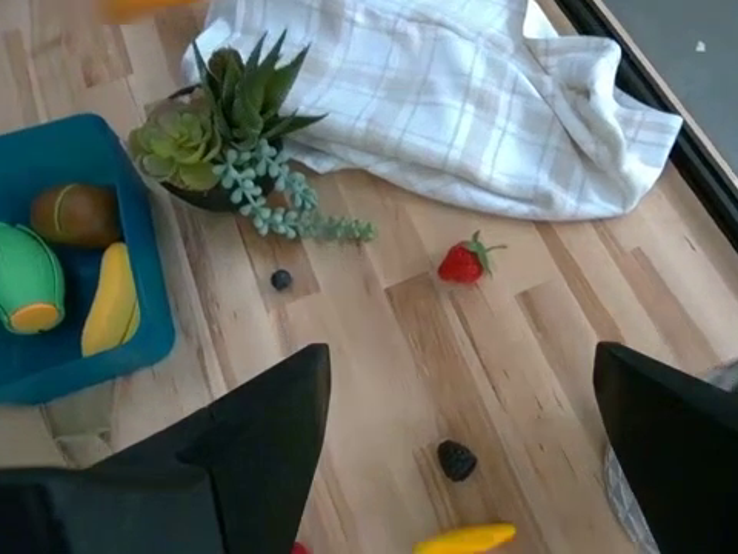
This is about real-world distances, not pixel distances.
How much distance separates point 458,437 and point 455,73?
0.297 metres

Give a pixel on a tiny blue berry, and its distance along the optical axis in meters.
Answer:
[279, 280], 0.386 meters

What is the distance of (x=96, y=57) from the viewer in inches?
19.51

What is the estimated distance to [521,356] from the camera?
360 mm

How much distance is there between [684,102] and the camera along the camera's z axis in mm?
1465

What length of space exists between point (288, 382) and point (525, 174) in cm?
35.8

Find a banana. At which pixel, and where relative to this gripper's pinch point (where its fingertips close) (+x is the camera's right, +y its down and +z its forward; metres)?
[111,300], offset (-0.200, -0.003, 0.259)

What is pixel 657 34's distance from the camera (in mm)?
1567

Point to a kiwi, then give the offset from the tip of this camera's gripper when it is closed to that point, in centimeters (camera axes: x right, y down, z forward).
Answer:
(74, 213), offset (-23.0, -6.4, 26.9)

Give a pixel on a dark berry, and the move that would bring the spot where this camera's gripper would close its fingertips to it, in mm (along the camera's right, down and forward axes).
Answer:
(455,459), offset (35, 102, 218)

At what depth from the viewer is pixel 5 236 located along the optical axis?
0.380 m

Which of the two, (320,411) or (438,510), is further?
(438,510)

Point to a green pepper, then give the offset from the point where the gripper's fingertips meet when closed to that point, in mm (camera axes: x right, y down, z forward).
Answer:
(16,276), offset (-261, -20, 258)

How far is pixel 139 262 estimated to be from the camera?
0.362 m

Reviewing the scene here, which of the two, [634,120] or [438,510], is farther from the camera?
[634,120]

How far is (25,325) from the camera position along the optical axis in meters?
0.365

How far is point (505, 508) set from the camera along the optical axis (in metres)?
0.324

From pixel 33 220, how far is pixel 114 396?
13.8 cm

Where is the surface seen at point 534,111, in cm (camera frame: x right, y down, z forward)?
(13.8, -13.8, 40.3)

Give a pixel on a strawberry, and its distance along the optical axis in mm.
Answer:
(460, 262), 366 mm

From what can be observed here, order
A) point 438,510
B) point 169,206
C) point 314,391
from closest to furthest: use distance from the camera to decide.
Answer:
point 314,391, point 438,510, point 169,206

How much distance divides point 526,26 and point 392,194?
19.8 cm

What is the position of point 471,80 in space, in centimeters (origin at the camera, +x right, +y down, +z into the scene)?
(8.7, -16.6, 41.4)
